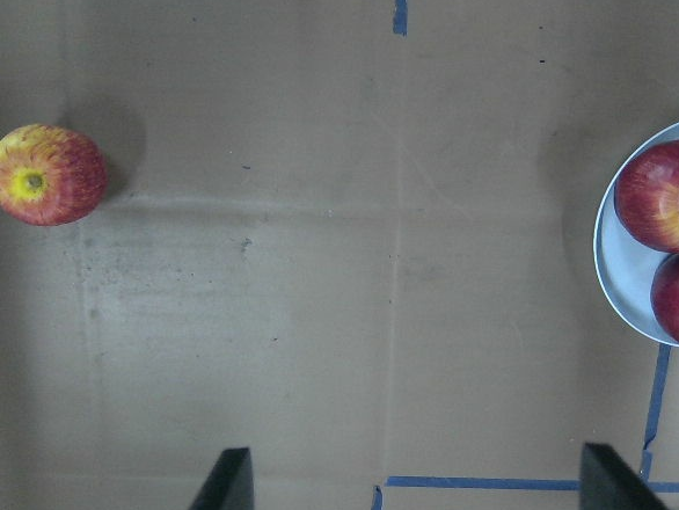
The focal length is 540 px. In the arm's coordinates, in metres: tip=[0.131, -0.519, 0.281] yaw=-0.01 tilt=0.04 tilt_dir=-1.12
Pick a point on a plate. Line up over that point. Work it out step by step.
Plate: pixel (627, 263)
Spot straight below the gripper: (384, 288)
Error right in the image ≈ 0.196 m
Error up in the image ≈ 0.016 m
Image right, in the arm's axes = (cos(yaw), sin(yaw)) = (cos(-0.01), sin(-0.01)) = (1.000, -0.010)
Image up, in the arm's axes = (-sin(yaw), cos(yaw)) = (0.010, 1.000)
Move = error right × image right + error up × image up = 0.196 × (1.000, -0.010) + 0.016 × (0.010, 1.000) = (0.196, 0.014) m
Target = tip + move = (0.131, -0.519) + (0.196, 0.014) = (0.327, -0.505) m
Distance to move = √(0.196² + 0.014²) = 0.196 m
Lined up before the move (within 0.02 m)? 0.196 ≥ 0.02, so no
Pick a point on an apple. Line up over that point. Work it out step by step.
Apple: pixel (52, 166)
Spot straight below the gripper: (384, 288)
Error right in the image ≈ -0.220 m
Error up in the image ≈ 0.100 m
Image right, in the arm's axes = (cos(yaw), sin(yaw)) = (cos(-0.01), sin(-0.01)) = (1.000, -0.010)
Image up, in the arm's axes = (-sin(yaw), cos(yaw)) = (0.010, 1.000)
Move = error right × image right + error up × image up = -0.220 × (1.000, -0.010) + 0.100 × (0.010, 1.000) = (-0.219, 0.102) m
Target = tip + move = (0.131, -0.519) + (-0.219, 0.102) = (-0.088, -0.417) m
Distance to move = √((-0.219)² + 0.102²) = 0.242 m
Lined up before the move (within 0.02 m)? 0.242 ≥ 0.02, so no
